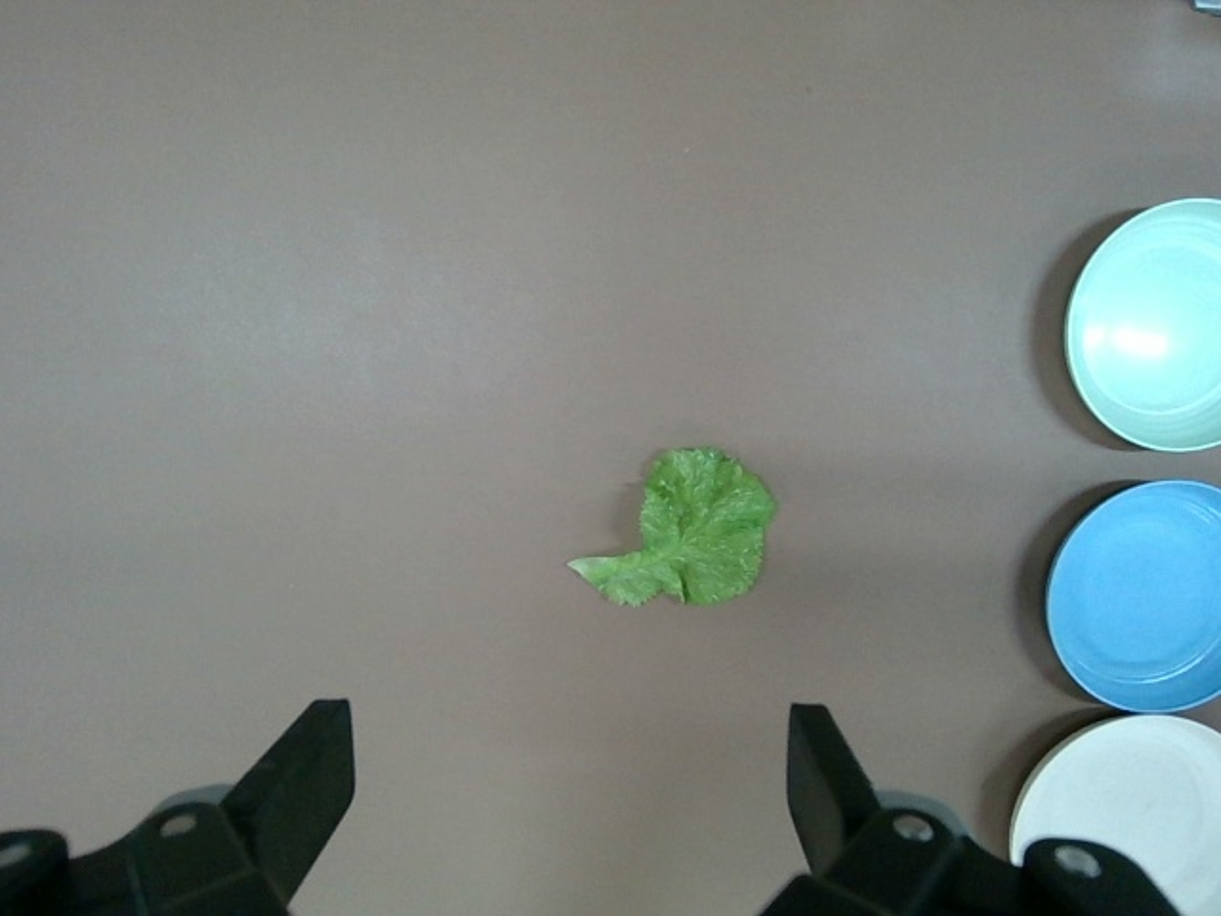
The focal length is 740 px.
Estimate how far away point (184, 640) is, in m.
0.606
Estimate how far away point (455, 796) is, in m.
0.629
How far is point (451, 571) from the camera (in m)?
0.608
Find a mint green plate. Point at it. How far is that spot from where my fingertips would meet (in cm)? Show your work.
Where the fingertips would meet: at (570, 745), depth ≈ 16.4 cm
Mint green plate: at (1141, 329), depth ≈ 59.9 cm
Ahead = object depth − fingertip depth = 59.9 − 16.4 = 43.5 cm
Right of the fingertips ≈ 44.0 cm
Down from the fingertips ≈ -17.4 cm
Distance = √(ahead² + right² + down²) = √(43.5² + 44.0² + (-17.4)²) = 64.3 cm
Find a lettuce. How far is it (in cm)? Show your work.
Location: (706, 516)
Edges: (634, 606), (747, 471)
Apparent span = √((747 − 634)² + (606 − 471)²) = 176 px
Real span ≈ 14.3 cm
Distance from the camera = focal length × real span / apparent span = 740 × 14.3 / 176 = 60.1 cm
